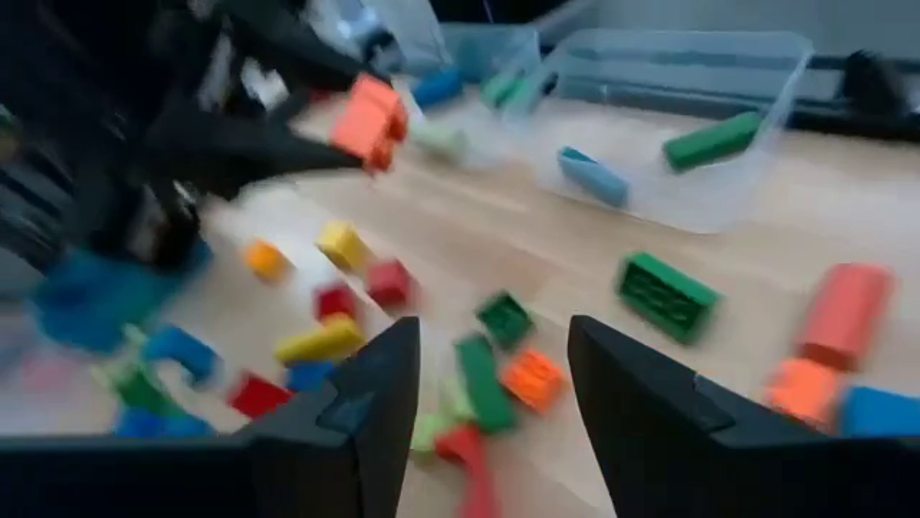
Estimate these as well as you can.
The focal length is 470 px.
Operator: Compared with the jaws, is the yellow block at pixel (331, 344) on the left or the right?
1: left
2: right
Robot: 1
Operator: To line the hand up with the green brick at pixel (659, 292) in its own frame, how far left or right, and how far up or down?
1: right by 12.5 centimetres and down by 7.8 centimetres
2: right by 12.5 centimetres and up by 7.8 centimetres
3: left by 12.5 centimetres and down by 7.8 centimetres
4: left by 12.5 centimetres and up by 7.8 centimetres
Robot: 1
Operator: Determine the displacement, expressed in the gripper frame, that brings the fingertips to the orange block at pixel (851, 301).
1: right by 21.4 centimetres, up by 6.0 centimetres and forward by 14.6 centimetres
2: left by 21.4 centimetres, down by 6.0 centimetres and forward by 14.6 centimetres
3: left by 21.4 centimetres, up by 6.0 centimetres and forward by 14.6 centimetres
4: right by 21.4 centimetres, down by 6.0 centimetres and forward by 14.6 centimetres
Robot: 4
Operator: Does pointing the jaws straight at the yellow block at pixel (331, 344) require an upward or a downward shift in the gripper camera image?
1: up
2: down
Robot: 2
